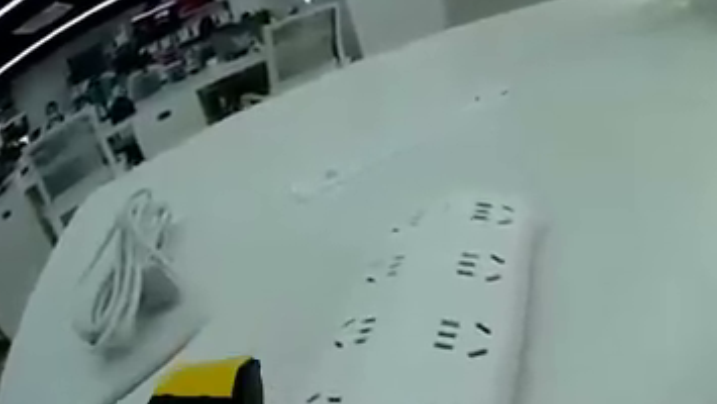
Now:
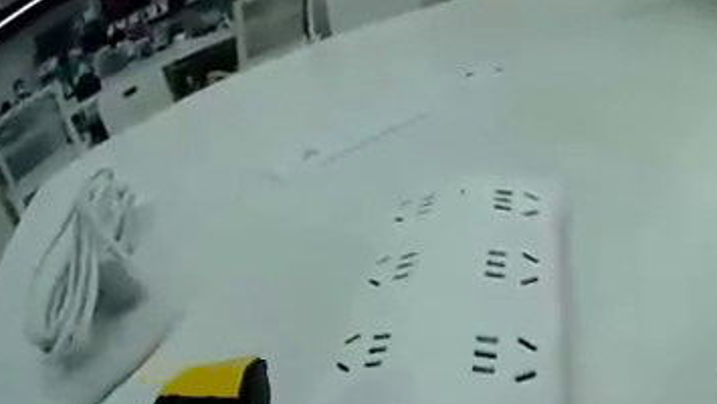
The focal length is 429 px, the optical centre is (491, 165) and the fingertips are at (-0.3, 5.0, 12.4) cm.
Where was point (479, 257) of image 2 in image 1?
[454, 258]
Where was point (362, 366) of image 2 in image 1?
[352, 343]
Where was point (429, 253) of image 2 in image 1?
[414, 255]
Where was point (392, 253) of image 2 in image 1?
[386, 256]
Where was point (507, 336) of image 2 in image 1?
[468, 321]
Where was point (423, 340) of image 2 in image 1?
[399, 322]
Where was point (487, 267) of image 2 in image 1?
[459, 266]
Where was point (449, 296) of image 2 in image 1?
[425, 290]
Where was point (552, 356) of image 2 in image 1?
[503, 338]
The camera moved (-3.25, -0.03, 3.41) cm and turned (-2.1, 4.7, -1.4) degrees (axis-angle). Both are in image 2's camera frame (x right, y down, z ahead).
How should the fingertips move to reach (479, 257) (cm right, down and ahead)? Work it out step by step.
Match in image 1: (454, 258)
Lens distortion: small
With the camera's turn undone = (454, 258) rotated by (2.1, -4.7, 1.4) degrees = (417, 241)
Shift in x = 417 - 479 = -62 px
Pixels from centre = 417 - 491 = -74 px
Depth = (focal length * move right - pixels from centre * move ahead) / shift = (429 * (-3.25) - (-74) * 3.41) / (-62) = (-1394.25 - (-252.34)) / (-62) = -1141.91 / (-62) = 18.4 cm
Right of the camera = (x - centre x) * depth / focal length = (479 - 491) * 18.4 / 429 = -0.5 cm
Down from the camera = (y - centre y) * depth / focal length = (257 - 165) * 18.4 / 429 = 3.9 cm
Offset = (right, down, depth) - fingertips = (-0.5, 3.9, 18.4) - (-0.3, 5.0, 12.4) = (-0.2, -1.1, 6.0) cm
Between the fingers? no
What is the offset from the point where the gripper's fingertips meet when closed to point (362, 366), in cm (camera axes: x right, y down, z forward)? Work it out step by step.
Match in image 1: (352, 343)
Lens distortion: too large to triangulate
Depth by eye ~ 13.7 cm
Right of the camera ~ -4.6 cm
Down from the camera ~ 7.2 cm
Offset = (right, down, depth) - fingertips = (-4.6, 7.2, 13.7) - (-0.3, 5.0, 12.4) = (-4.3, 2.2, 1.3) cm
Between the fingers? no
